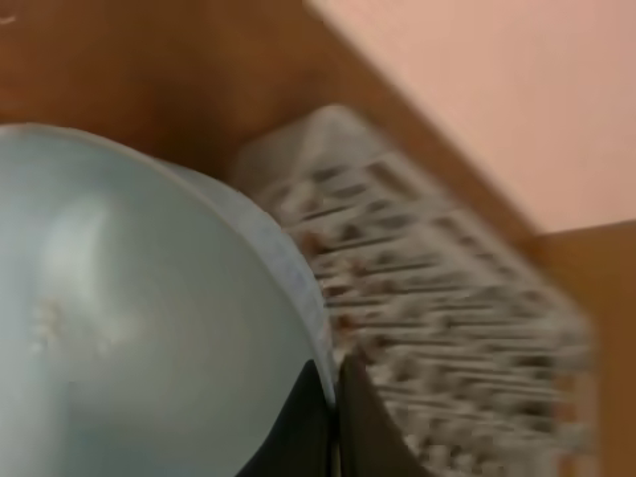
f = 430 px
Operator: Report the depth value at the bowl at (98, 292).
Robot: 12.9 centimetres
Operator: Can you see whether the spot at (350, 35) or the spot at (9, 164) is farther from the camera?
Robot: the spot at (350, 35)
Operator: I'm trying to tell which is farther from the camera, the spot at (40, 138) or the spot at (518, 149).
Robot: the spot at (518, 149)
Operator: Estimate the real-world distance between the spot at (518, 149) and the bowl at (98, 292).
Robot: 56.0 centimetres
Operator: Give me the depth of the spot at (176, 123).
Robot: 34.0 centimetres
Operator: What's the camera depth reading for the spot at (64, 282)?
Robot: 12.7 centimetres
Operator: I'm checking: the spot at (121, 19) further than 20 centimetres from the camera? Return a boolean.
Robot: true
